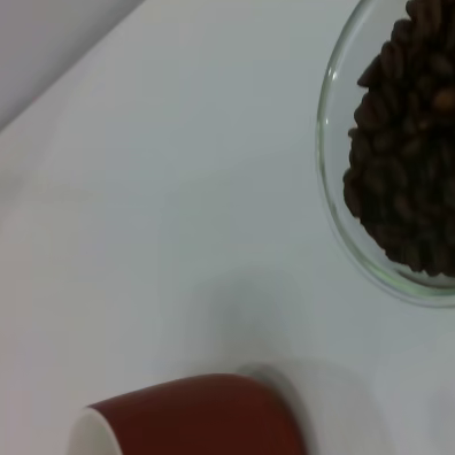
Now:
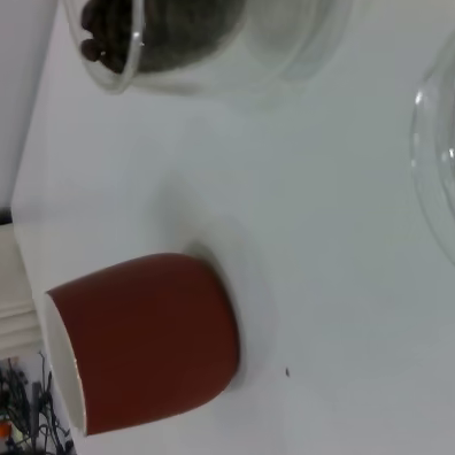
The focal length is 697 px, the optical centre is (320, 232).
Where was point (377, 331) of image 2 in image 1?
out of view
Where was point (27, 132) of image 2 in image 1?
[20, 113]
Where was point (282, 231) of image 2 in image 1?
[438, 438]
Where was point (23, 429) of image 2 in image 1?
out of view
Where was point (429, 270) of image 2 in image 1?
out of view
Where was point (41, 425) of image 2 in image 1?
out of view
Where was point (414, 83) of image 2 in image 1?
out of view
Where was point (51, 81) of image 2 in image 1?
[88, 81]
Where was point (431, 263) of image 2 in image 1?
out of view
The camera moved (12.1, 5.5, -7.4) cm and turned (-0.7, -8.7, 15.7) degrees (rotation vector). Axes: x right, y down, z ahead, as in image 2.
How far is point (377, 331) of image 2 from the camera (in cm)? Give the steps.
Match in image 1: out of view, so can't triangulate
Estimated depth ≈ 28.0 cm
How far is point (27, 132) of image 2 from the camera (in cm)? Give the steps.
Match in image 1: (20, 113)
Lens distortion: small
Without the rotation = (20, 113) rotated by (0.7, 8.7, -15.7) degrees = (117, 178)
Parallax in x = 117 − 27 = 90 px
Pixels from centre = 117 − 320 = -203 px
Depth = (focal length × move right − pixels from centre × move ahead) ÷ parallax = (697 × 12.1 − (-203) × (-7.4)) ÷ 90 = (8433.7 − 1502.2) ÷ 90 = 6931.5 ÷ 90 = 77.0 cm
